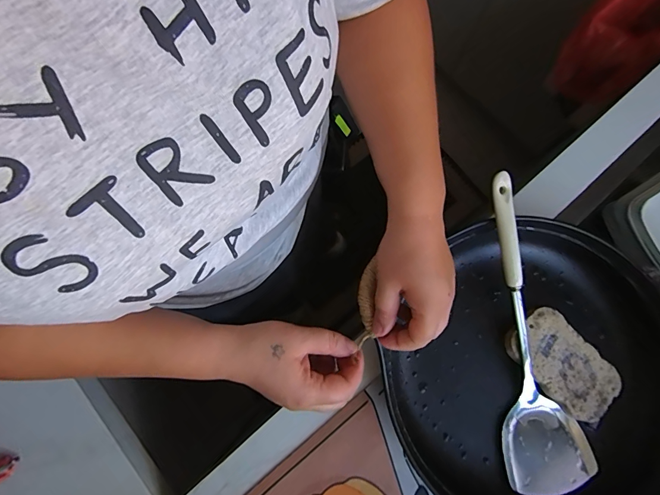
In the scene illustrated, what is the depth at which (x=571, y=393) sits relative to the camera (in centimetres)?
43.4

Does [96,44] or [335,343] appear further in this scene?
[335,343]

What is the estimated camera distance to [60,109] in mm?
153

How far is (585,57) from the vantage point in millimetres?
670

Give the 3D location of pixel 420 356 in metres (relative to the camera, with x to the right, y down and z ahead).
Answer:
(0.105, 0.127, 0.456)

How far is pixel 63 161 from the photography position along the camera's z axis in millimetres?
162

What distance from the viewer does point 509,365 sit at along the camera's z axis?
458mm

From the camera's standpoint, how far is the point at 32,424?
44.4cm

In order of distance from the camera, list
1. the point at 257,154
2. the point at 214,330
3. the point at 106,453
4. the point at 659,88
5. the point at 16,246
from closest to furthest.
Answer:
the point at 16,246
the point at 257,154
the point at 214,330
the point at 106,453
the point at 659,88

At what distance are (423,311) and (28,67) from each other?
0.293 metres

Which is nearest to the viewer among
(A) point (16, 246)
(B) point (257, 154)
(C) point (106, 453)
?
(A) point (16, 246)

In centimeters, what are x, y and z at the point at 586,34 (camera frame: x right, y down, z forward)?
(45.4, -37.8, 67.3)

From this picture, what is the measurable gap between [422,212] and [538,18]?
2.946ft

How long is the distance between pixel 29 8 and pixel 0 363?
271mm

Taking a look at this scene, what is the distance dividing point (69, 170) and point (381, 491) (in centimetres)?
43.4

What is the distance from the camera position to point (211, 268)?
27.6cm

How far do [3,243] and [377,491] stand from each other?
1.388 feet

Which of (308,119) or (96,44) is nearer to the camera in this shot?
(96,44)

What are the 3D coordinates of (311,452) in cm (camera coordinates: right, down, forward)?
(-2.0, 22.7, 43.8)

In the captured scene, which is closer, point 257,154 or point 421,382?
point 257,154

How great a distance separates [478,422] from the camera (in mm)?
443

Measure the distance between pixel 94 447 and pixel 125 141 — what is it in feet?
1.334

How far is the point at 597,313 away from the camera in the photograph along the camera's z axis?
46.5 cm
